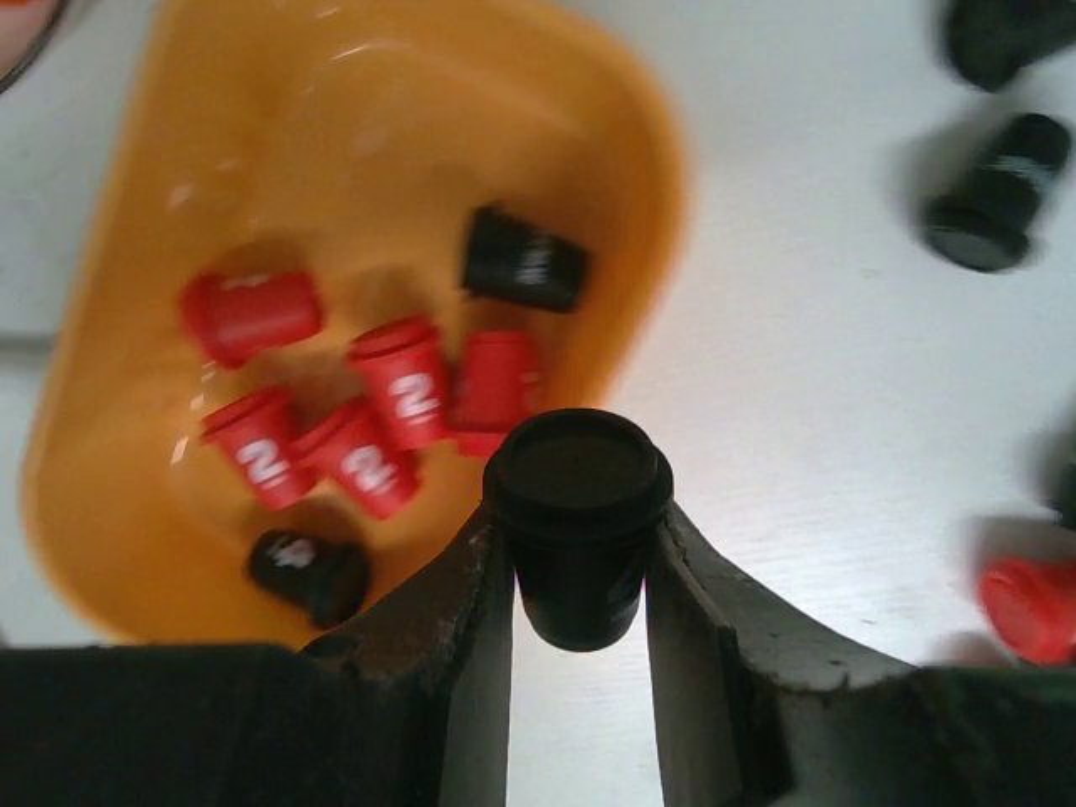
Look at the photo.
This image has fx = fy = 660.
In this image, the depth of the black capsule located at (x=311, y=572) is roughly 25.2 cm.
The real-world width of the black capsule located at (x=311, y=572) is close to 2.6 cm.
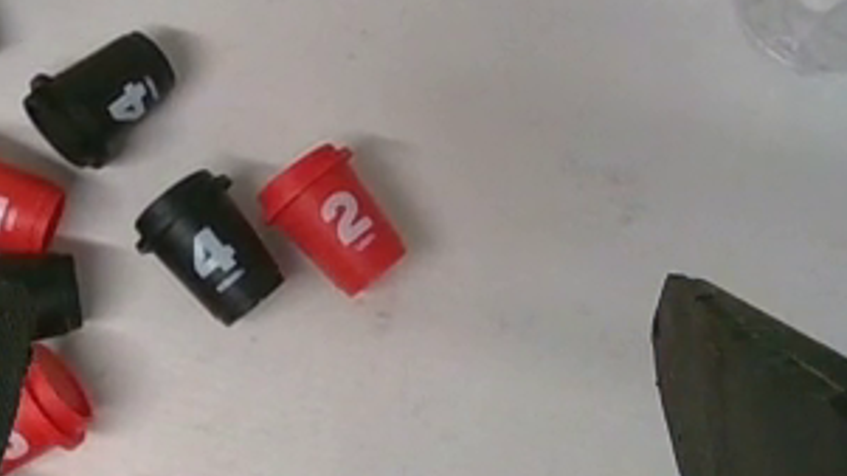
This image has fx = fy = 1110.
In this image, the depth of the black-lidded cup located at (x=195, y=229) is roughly 33.4 cm.
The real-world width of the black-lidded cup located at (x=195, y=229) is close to 2.6 cm.
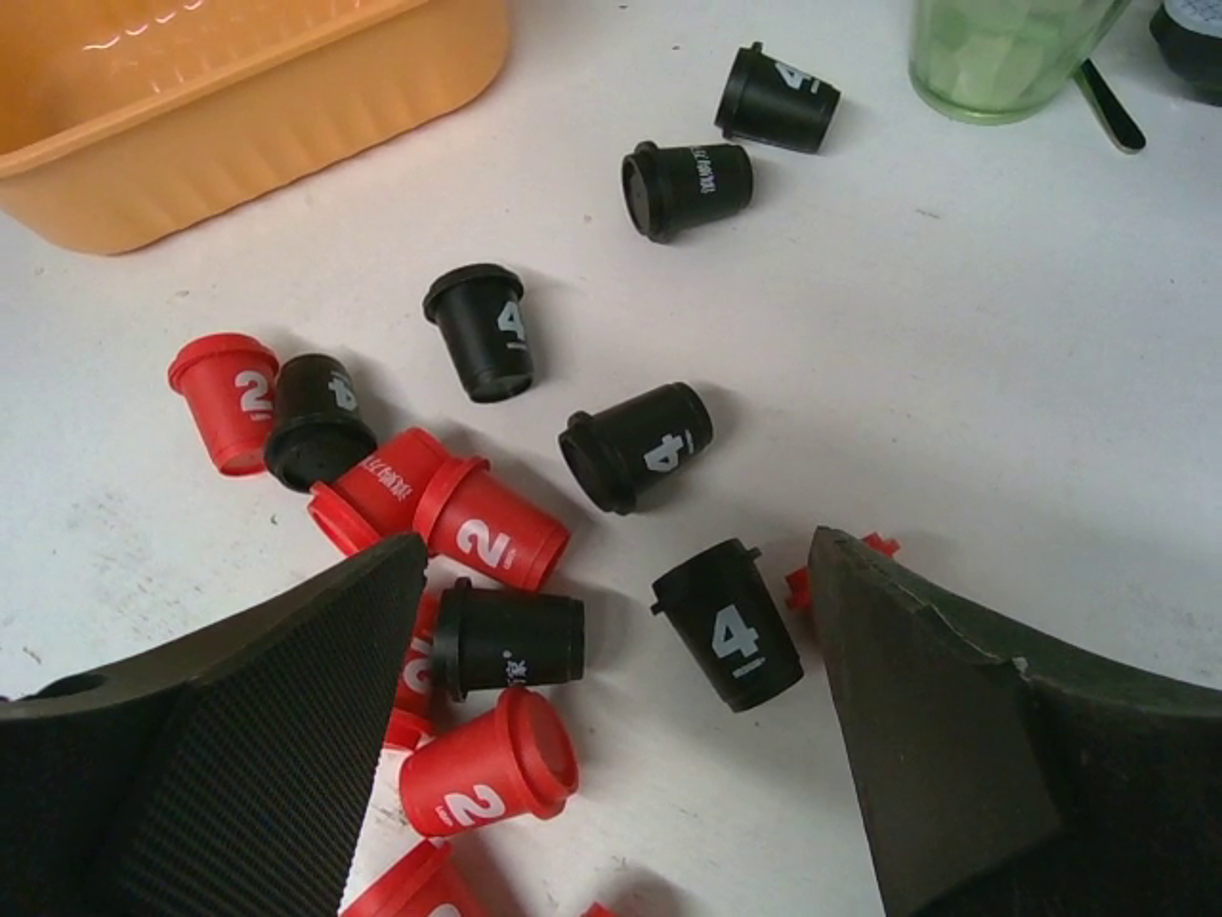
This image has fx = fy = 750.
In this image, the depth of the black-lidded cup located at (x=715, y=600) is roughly 20.7 cm.
